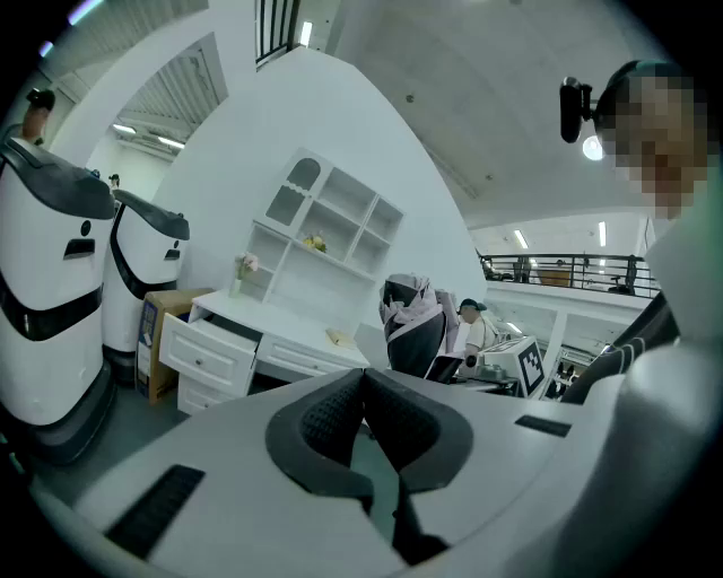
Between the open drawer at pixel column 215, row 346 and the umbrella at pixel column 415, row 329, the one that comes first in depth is the umbrella.
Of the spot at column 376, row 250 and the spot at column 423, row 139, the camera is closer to the spot at column 376, row 250.
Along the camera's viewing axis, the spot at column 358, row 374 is 10 centimeters out.
